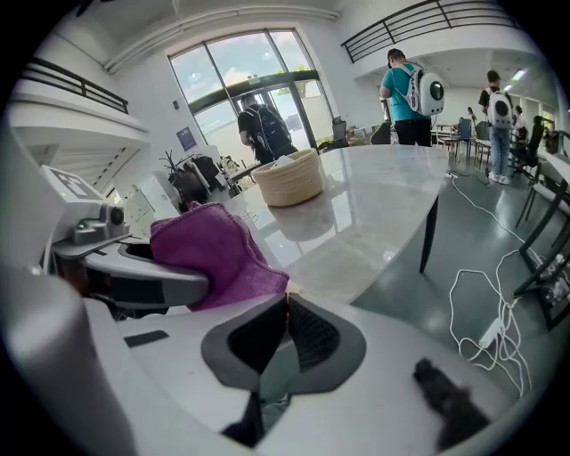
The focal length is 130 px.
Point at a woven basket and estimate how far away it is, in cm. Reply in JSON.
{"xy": [289, 184], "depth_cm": 25.6}
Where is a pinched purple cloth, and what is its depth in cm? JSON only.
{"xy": [192, 232], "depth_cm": 9.8}
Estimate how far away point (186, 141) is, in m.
2.123
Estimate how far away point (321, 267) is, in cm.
15.0
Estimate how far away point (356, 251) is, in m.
0.148
